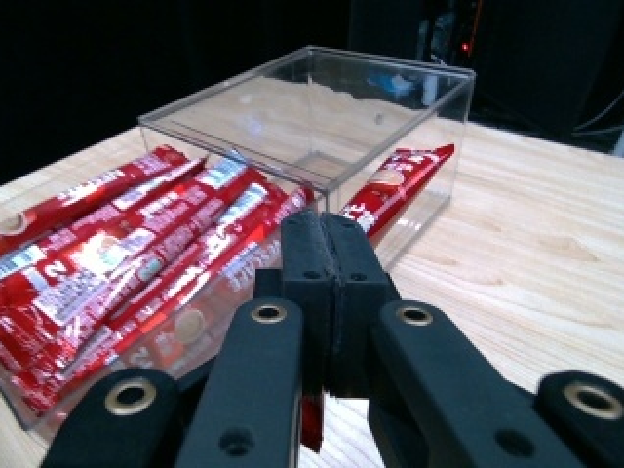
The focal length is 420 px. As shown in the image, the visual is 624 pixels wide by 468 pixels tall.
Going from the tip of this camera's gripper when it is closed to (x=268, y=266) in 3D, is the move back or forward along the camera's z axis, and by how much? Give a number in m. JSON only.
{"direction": "forward", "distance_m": 0.084}

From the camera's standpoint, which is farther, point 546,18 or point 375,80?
point 546,18

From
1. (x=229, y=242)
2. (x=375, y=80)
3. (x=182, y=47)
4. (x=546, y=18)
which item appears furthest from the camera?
(x=546, y=18)

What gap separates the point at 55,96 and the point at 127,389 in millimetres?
1239

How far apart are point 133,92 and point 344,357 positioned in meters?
1.338

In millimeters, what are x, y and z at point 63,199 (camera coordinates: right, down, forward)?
(-130, -18, 211)

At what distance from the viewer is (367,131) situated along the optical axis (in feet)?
1.310

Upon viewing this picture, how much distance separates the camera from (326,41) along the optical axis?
5.099 ft

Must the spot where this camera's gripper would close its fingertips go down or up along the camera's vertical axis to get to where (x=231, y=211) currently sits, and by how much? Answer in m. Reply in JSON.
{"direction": "up", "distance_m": 0.020}

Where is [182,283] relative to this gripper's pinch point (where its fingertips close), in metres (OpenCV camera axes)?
(-0.056, 0.013, 0.063)

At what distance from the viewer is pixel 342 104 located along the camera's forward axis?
400 mm

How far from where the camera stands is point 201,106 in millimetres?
309

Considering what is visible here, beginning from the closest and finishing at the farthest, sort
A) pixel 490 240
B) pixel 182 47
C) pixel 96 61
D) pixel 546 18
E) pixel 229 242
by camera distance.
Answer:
pixel 229 242, pixel 490 240, pixel 96 61, pixel 182 47, pixel 546 18

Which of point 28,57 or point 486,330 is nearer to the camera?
point 486,330

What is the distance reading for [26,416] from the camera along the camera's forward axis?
5.32 inches

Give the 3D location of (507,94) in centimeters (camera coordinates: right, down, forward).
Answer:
(80.2, -57.3, 179.6)

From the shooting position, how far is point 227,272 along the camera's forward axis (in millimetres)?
180

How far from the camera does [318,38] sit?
1.551 metres

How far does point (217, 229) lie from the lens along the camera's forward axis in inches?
8.04

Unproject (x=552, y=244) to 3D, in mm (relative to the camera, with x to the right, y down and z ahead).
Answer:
(183, 8, 336)

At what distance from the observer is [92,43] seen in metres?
1.081

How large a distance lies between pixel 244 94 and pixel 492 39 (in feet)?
5.819

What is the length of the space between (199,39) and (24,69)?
55.1 cm

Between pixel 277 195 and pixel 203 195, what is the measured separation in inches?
1.54

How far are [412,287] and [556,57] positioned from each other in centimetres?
164.6

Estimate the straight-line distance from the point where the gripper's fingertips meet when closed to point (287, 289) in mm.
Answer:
32

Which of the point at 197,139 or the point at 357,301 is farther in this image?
the point at 197,139
